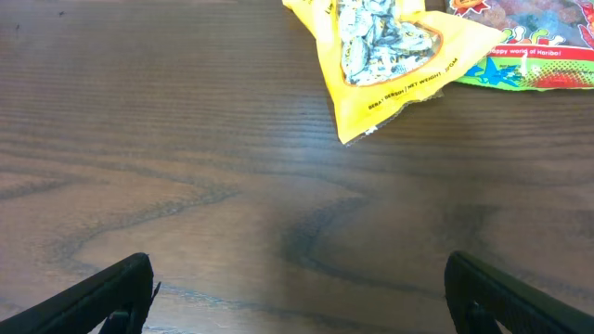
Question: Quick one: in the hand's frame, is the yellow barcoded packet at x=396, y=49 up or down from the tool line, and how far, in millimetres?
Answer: up by 59 mm

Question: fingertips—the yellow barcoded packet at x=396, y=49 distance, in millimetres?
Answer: approximately 155 mm

